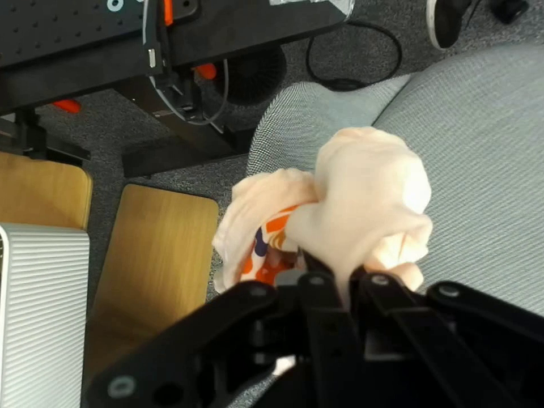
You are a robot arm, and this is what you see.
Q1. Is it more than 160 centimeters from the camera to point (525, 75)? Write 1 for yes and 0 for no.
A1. 0

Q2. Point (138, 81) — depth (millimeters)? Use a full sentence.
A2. The camera is separated from point (138, 81) by 456 millimeters.

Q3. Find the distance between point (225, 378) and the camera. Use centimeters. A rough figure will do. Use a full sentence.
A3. Seen from the camera, point (225, 378) lies at a depth of 11 centimeters.

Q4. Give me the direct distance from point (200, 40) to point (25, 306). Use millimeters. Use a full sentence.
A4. The distance from point (200, 40) to point (25, 306) is 332 millimeters.

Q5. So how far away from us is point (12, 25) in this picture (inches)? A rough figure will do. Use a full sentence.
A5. From where the picture was taken, point (12, 25) is about 18 inches away.

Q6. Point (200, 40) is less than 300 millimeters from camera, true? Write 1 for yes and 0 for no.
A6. 0

